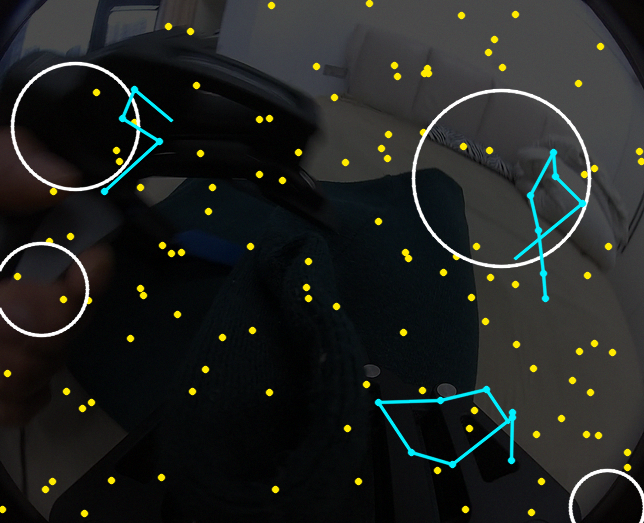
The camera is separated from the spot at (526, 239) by 47.9 centimetres.
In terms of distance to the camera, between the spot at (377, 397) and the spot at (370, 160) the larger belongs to the spot at (370, 160).
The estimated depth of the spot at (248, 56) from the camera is 135.2 centimetres.
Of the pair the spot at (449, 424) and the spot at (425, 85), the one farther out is the spot at (425, 85).
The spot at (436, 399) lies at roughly 6.5 centimetres from the camera.
